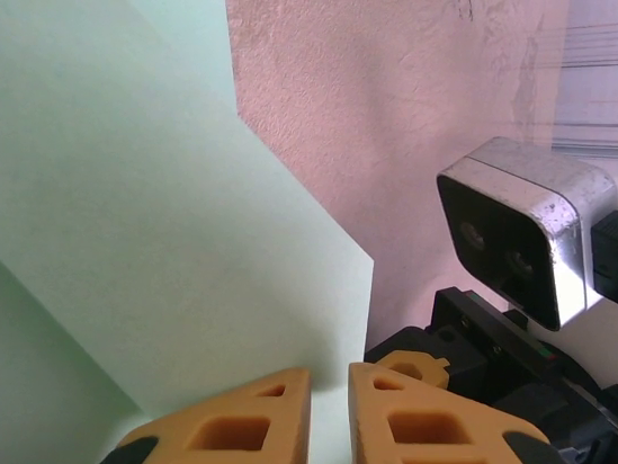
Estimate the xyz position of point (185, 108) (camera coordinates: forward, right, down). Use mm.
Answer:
(68, -19, -19)

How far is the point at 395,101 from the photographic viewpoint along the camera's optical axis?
6.60 inches

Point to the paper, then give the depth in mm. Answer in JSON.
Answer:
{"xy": [136, 180], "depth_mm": 67}

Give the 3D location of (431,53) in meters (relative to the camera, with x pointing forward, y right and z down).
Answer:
(0.188, 0.054, -0.078)

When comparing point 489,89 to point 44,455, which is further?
point 489,89

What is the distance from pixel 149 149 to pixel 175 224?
0.041ft

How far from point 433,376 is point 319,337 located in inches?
2.28

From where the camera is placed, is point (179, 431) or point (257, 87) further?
point (257, 87)

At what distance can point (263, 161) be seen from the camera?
0.255ft

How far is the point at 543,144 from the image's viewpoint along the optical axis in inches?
19.05

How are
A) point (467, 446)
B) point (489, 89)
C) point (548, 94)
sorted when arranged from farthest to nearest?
point (548, 94) > point (489, 89) > point (467, 446)

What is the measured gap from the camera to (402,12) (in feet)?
0.527

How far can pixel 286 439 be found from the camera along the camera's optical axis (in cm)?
6.4

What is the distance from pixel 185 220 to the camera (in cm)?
7.2

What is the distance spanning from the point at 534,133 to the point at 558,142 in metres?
0.172

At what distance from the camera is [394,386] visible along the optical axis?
81 mm

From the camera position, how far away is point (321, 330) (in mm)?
95
